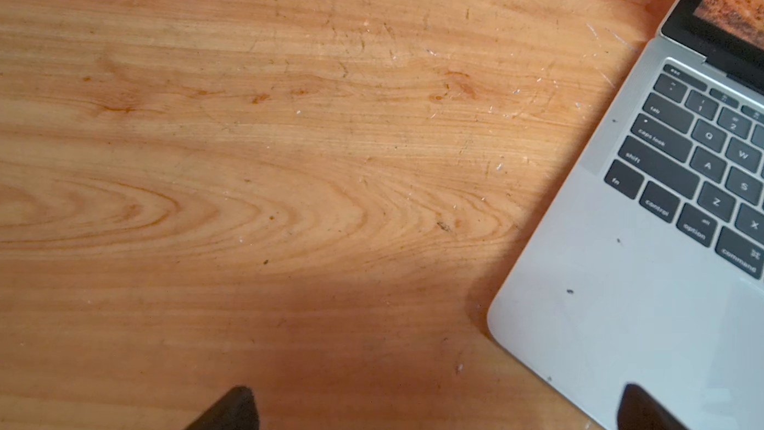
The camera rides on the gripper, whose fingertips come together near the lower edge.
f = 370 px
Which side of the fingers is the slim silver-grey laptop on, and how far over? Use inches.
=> right by 5.3
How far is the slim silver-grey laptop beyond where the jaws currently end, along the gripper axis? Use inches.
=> 2.8
